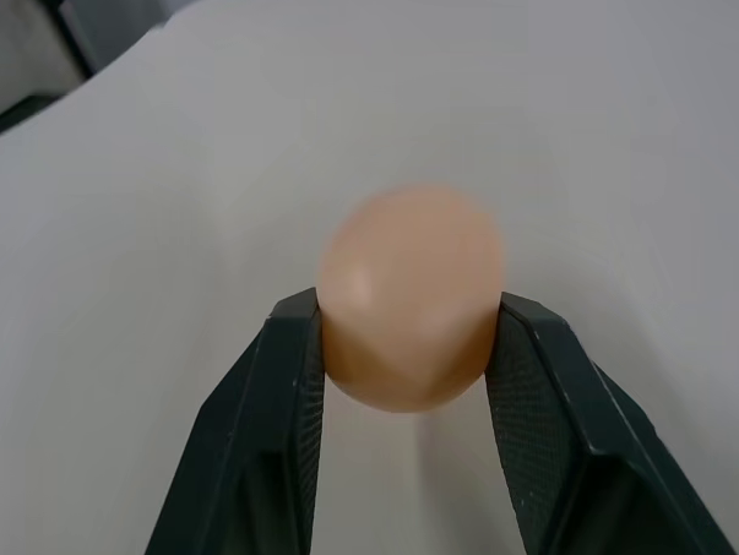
depth from camera for the surface at (507, 455) -> 81 millimetres.
What's the spatial distance between the surface at (430, 450) and the surface at (238, 397)? -> Best guess: 49 millimetres.
Find the real distance, not the image one, between the surface at (336, 260) and the surface at (507, 455). -> Straight line: 45 millimetres.
Distance between the surface at (337, 351) and the surface at (418, 273) please -> Around 20 millimetres.
How much extra distance from the camera does the surface at (294, 300) have compared with the surface at (238, 397)? -> Looks like 21 millimetres.
How far back from the lens is the surface at (336, 260)? -> The camera is 88 millimetres from the surface at (336, 260).
Looking at this photo, what's the depth of the surface at (418, 273)? -> Somewhere near 83 millimetres.
Depth estimate for the surface at (430, 450), please. -> Roughly 101 millimetres.
